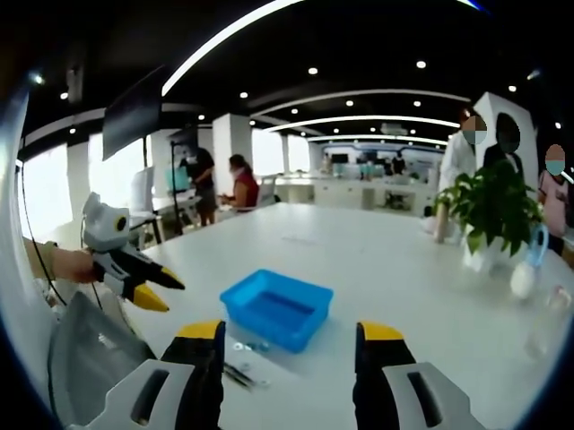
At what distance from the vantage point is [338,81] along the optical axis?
2423 millimetres

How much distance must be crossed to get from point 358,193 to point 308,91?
86.41 inches

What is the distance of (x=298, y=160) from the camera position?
4927mm

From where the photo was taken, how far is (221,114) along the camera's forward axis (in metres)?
3.376

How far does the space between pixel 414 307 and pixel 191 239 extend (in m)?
0.809

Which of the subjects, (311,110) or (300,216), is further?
(311,110)

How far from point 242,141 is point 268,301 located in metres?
4.006

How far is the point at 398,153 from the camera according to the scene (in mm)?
4271

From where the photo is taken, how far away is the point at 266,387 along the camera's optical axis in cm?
18.9

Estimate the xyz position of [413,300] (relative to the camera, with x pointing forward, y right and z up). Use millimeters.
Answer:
(325, 266, -150)

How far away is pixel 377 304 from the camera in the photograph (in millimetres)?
339

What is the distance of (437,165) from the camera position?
3658 millimetres

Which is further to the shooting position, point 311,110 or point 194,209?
point 311,110

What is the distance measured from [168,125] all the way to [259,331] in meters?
4.634

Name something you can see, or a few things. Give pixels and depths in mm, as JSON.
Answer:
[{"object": "tweezers", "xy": [238, 374], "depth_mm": 207}, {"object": "container", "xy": [277, 307], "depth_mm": 352}, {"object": "washers", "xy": [247, 345], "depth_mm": 264}]

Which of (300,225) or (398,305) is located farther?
(300,225)

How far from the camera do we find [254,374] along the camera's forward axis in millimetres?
210

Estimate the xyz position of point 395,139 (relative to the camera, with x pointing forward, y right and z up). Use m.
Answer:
(4.216, 2.907, 2.519)
